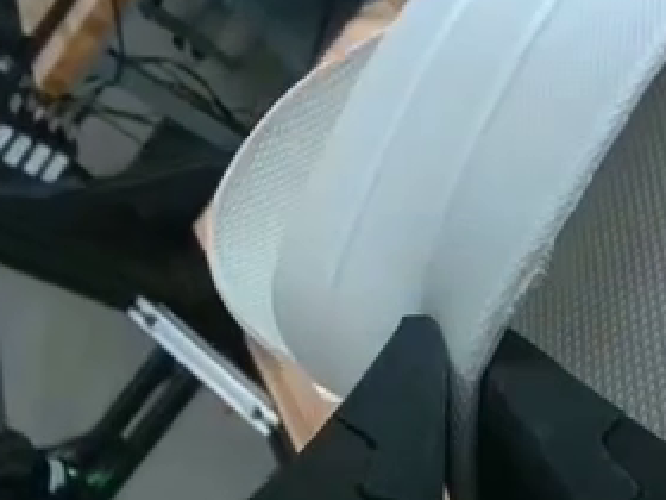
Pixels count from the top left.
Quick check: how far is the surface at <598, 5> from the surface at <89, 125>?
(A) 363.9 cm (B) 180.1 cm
B
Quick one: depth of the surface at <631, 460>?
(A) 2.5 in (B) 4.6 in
A
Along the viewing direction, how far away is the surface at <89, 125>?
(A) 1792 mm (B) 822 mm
A
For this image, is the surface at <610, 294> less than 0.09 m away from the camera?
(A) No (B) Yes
A
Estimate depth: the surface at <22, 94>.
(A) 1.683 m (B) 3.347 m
A
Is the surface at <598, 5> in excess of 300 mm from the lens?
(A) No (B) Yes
A
